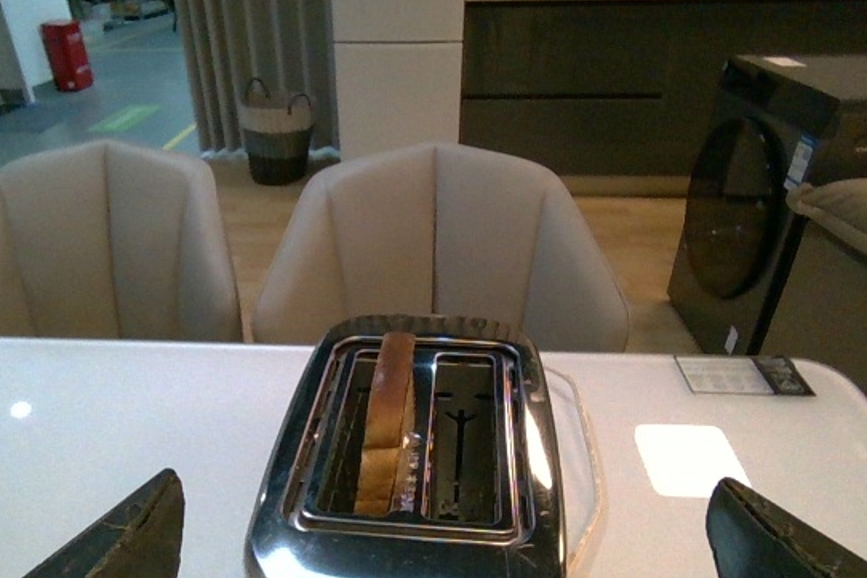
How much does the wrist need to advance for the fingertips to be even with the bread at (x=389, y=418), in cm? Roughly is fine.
19 cm
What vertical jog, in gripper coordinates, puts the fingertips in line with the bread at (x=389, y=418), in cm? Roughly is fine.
13 cm down
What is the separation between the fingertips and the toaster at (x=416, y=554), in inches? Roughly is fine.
8 in
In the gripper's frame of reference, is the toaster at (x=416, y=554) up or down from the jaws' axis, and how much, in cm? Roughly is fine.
16 cm down
